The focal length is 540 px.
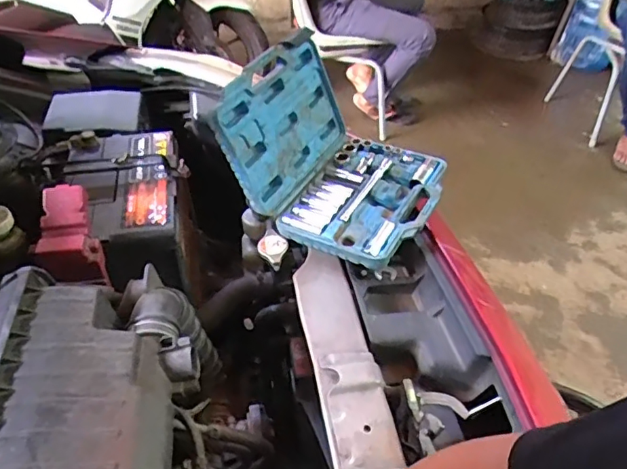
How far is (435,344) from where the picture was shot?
664mm

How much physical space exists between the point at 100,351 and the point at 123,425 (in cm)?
8.2

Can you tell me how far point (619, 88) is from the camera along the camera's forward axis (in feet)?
6.84

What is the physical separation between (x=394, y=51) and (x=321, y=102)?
51.60 inches

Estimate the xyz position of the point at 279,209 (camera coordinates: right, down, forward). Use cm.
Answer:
(-4.8, -3.6, 77.1)

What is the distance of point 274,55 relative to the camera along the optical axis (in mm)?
738

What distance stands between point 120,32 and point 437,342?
1701mm

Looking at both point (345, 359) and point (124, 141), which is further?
point (124, 141)

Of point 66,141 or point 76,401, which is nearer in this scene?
point 76,401

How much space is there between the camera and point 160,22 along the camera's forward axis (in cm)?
206.5

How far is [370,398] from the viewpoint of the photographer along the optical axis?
58.7 cm

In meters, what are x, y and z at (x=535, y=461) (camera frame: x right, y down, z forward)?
(0.115, 0.119, 0.280)

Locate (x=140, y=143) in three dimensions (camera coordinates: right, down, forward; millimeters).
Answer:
(-268, -141, 832)

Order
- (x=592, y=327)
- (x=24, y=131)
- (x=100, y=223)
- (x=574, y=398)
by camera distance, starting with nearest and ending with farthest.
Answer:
(x=100, y=223) < (x=24, y=131) < (x=574, y=398) < (x=592, y=327)

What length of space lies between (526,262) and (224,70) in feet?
4.07

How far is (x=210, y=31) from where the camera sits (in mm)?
2051

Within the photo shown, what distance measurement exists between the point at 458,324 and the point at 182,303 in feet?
1.11

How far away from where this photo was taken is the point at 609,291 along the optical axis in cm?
174.2

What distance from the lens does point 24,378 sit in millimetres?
489

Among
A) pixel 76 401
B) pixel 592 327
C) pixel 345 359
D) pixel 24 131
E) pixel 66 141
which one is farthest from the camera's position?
pixel 592 327

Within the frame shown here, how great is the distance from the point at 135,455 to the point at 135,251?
289 millimetres

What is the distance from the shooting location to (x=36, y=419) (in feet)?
1.52
